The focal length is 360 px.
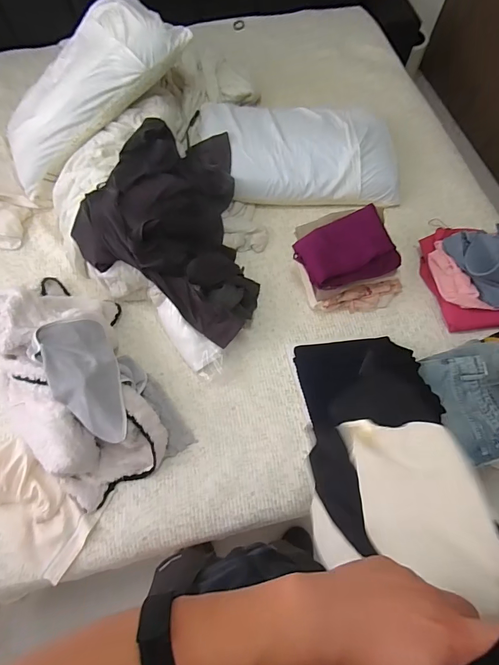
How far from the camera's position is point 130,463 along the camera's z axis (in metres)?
0.861

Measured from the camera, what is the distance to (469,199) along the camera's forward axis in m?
1.236

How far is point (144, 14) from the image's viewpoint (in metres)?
1.032

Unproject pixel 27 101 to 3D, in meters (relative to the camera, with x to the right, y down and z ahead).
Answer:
(-0.740, -0.770, 1.187)

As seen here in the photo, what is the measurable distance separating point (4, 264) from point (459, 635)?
1310mm

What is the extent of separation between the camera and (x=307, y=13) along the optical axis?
1.618m

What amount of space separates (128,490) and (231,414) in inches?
12.00

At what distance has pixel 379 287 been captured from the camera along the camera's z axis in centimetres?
101.9

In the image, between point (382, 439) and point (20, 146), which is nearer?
point (382, 439)

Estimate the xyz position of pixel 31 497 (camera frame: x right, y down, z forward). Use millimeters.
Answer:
(-500, 380, 819)

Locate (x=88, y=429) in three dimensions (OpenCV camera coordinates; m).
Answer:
(-0.355, 0.214, 0.788)

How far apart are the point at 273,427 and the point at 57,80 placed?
125.6cm

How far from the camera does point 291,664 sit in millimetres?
231

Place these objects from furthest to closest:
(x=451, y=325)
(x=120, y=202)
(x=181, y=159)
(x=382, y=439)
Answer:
1. (x=181, y=159)
2. (x=451, y=325)
3. (x=120, y=202)
4. (x=382, y=439)

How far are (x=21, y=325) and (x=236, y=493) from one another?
2.094ft

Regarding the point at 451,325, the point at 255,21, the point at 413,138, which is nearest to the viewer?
the point at 451,325

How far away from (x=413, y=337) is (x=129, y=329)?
0.819 m

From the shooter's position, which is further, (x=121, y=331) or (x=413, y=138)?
(x=413, y=138)

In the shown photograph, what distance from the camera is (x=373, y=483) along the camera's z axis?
0.471m

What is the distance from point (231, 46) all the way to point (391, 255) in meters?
1.256

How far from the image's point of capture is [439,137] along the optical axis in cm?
127.3

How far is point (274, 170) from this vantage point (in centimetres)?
112.3

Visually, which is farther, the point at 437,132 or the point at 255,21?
the point at 255,21
